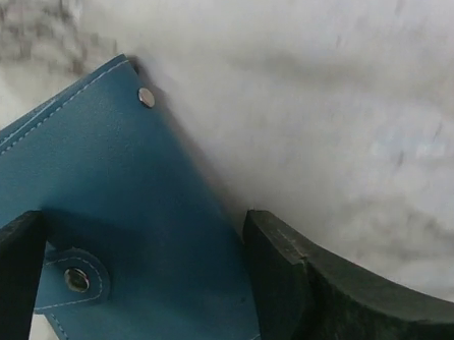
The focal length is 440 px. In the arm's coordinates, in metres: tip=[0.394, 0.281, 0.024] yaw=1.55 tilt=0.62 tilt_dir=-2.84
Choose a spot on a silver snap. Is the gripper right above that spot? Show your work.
Silver snap: pixel (75, 276)
Spot straight below the gripper: (147, 219)
Gap right in the image ~ -0.023 m
Gap up in the image ~ -0.018 m
Image right, in the arm's axes = (cos(yaw), sin(yaw)) = (cos(1.55), sin(1.55)) = (0.021, 1.000)
Image up, in the arm's axes = (-sin(yaw), cos(yaw)) = (-1.000, 0.021)
Move = gap right * image right + gap up * image up = -0.023 * (0.021, 1.000) + (-0.018) * (-1.000, 0.021) = (0.018, -0.023) m
Goal = tip + move = (0.394, 0.281) + (0.018, -0.023) = (0.412, 0.258) m
Length of the move = sqrt(0.018**2 + (-0.023)**2) = 0.029 m
Lined up (within 0.02 m)? 0.029 >= 0.02, so no
